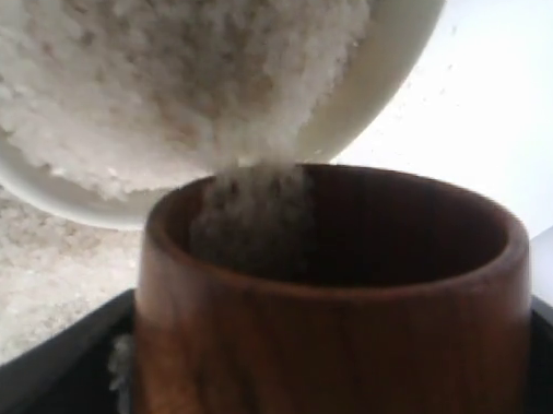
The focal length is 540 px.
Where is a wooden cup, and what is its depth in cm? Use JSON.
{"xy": [380, 381], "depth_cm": 7.0}
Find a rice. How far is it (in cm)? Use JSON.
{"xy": [43, 269], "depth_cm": 17.9}
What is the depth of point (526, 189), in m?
0.507
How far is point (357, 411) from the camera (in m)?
0.070
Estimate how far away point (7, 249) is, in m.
0.164
